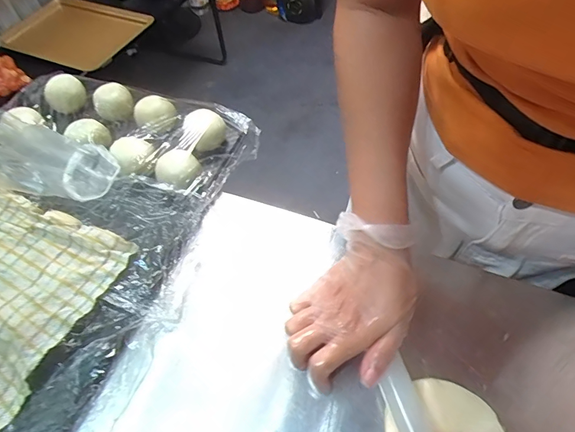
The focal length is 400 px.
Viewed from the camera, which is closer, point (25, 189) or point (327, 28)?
point (25, 189)

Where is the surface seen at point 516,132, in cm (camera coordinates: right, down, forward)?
(17.7, -6.4, 31.1)

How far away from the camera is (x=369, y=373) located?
1.029 ft

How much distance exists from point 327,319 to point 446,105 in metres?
0.213

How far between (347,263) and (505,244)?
15.4cm

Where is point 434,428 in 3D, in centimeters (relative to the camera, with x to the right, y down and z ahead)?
(11.5, 16.7, 31.5)

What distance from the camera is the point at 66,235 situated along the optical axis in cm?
40.1

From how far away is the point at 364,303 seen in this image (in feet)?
1.083

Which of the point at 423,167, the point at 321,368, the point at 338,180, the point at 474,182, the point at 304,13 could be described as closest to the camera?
the point at 321,368

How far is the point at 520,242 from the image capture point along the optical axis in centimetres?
36.8

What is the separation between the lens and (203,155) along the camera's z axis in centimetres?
45.7

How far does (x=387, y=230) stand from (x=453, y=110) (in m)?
0.121

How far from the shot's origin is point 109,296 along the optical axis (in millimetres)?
379

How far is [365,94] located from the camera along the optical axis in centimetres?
33.4

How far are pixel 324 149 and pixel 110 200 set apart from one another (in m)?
1.325

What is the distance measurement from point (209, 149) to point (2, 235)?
0.237 m

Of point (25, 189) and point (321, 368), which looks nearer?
point (321, 368)

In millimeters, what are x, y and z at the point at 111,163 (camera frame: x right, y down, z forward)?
(-195, -59, 443)

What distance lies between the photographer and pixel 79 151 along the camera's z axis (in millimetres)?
454

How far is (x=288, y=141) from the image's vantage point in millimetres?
1772

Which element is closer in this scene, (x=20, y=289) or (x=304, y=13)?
(x=20, y=289)

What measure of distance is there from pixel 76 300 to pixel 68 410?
0.308ft

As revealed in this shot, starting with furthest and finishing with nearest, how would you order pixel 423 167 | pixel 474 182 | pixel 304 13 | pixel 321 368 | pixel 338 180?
1. pixel 304 13
2. pixel 338 180
3. pixel 423 167
4. pixel 474 182
5. pixel 321 368
